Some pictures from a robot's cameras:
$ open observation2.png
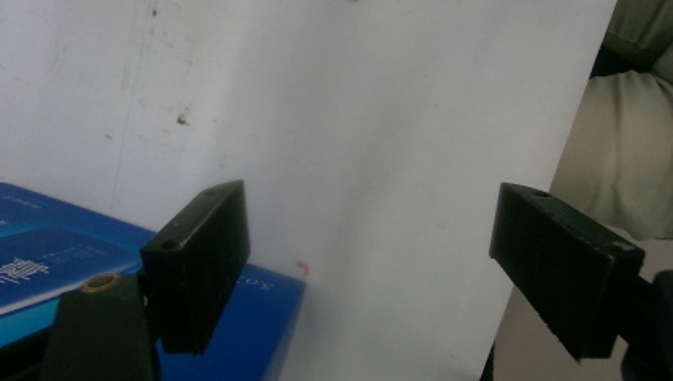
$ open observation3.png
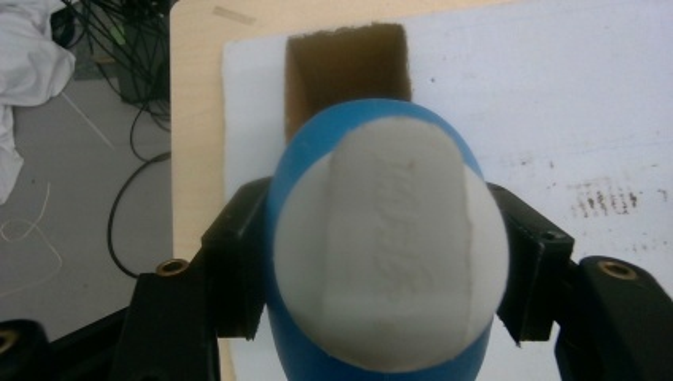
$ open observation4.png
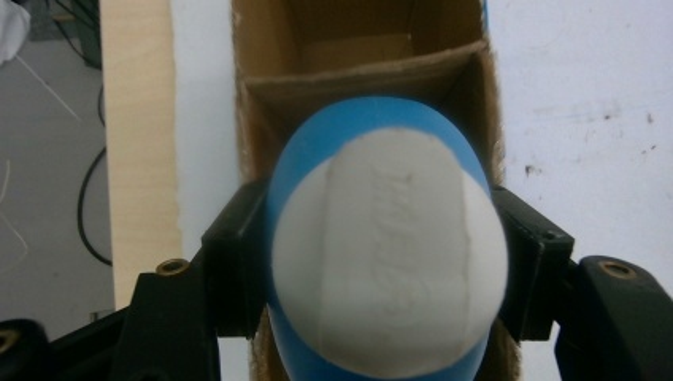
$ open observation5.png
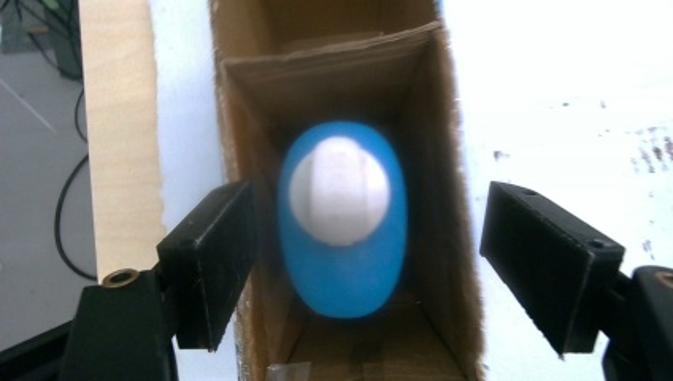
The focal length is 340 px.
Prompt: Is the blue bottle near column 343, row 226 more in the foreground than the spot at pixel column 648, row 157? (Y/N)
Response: Y

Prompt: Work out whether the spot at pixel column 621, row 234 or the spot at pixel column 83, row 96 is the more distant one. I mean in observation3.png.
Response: The spot at pixel column 83, row 96

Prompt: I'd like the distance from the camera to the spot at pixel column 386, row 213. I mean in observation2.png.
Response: Approx. 23.6 centimetres

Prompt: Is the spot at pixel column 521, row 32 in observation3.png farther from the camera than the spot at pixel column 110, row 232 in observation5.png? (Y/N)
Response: Y

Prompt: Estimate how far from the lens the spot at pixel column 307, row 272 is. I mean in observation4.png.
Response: Approx. 6.5 centimetres

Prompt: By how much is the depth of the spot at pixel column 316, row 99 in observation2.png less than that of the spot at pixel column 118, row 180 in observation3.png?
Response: 92.3 centimetres

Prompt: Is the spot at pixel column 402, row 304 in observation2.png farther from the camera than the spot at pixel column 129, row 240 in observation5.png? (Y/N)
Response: N

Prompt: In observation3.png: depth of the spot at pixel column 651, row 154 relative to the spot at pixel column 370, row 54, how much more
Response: Approx. 7.9 centimetres

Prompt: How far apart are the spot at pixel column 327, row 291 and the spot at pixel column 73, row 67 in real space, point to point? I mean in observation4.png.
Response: Approx. 132.3 centimetres

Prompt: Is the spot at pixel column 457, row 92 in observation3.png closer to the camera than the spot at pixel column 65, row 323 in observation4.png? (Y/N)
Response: Y

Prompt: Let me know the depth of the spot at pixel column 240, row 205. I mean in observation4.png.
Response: Approx. 8.7 centimetres

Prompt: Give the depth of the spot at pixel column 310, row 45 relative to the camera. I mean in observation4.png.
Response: Approx. 29.5 centimetres

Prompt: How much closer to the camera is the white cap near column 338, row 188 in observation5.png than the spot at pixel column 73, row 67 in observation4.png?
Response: 93.3 centimetres

